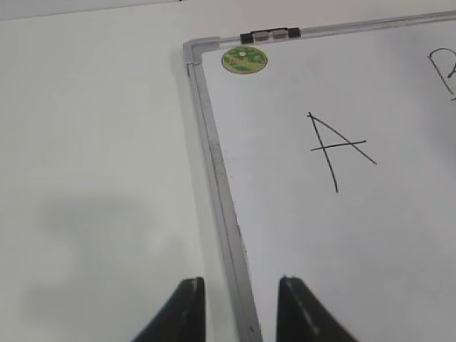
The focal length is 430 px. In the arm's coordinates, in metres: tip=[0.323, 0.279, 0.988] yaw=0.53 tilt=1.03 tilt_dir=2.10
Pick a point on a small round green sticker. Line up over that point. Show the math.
Small round green sticker: pixel (243, 59)
Spot straight below the gripper: below the picture
Error right in the picture ≈ 0.008 m
Error up in the picture ≈ 0.401 m
Picture right, in the arm's axes = (cos(yaw), sin(yaw)) = (cos(0.53), sin(0.53)) = (0.863, 0.506)
Picture up, in the arm's axes = (-sin(yaw), cos(yaw)) = (-0.506, 0.863)
Move = error right × picture right + error up × picture up = 0.008 × (0.863, 0.506) + 0.401 × (-0.506, 0.863) = (-0.196, 0.350) m
Goal = tip + move = (0.323, 0.279) + (-0.196, 0.350) = (0.127, 0.629) m
Distance to move = √((-0.196)² + 0.350²) = 0.401 m
Lined up to begin with (within 0.02 m)? 0.401 ≥ 0.02, so no
